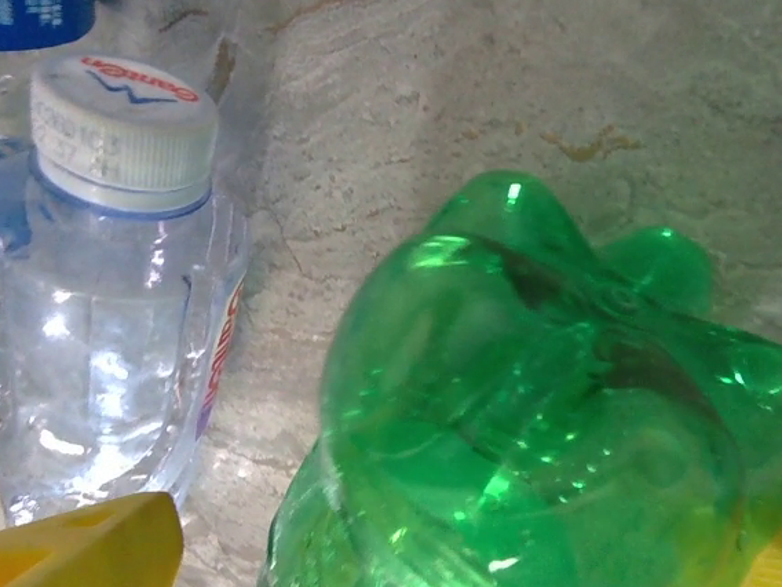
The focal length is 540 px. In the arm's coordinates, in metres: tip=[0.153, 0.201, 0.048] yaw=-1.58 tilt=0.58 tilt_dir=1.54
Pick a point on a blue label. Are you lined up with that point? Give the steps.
Blue label: at (25, 14)
Spot straight below the gripper: (509, 419)
Error right in the image ~ -0.100 m
Error up in the image ~ 0.082 m
Image right, in the arm's axes = (cos(yaw), sin(yaw)) = (cos(-1.58), sin(-1.58)) = (-0.009, -1.000)
Image up, in the arm's axes = (-sin(yaw), cos(yaw)) = (1.000, -0.009)
Move = error right * image right + error up * image up = -0.100 * (-0.009, -1.000) + 0.082 * (1.000, -0.009) = (0.083, 0.099) m
New position = tip + move = (0.153, 0.201) + (0.083, 0.099) = (0.236, 0.300) m
Length of the move = sqrt(0.083**2 + 0.099**2) = 0.129 m
Lined up (within 0.02 m)? 0.129 >= 0.02, so no
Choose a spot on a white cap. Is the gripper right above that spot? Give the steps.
White cap: at (123, 131)
Spot straight below the gripper: (509, 419)
Error right in the image ~ -0.060 m
Error up in the image ~ 0.061 m
Image right, in the arm's axes = (cos(yaw), sin(yaw)) = (cos(-1.58), sin(-1.58)) = (-0.009, -1.000)
Image up, in the arm's axes = (-sin(yaw), cos(yaw)) = (1.000, -0.009)
Move = error right * image right + error up * image up = -0.060 * (-0.009, -1.000) + 0.061 * (1.000, -0.009) = (0.062, 0.059) m
New position = tip + move = (0.153, 0.201) + (0.062, 0.059) = (0.215, 0.260) m
Length of the move = sqrt(0.062**2 + 0.059**2) = 0.086 m
Lined up (within 0.02 m)? 0.086 >= 0.02, so no
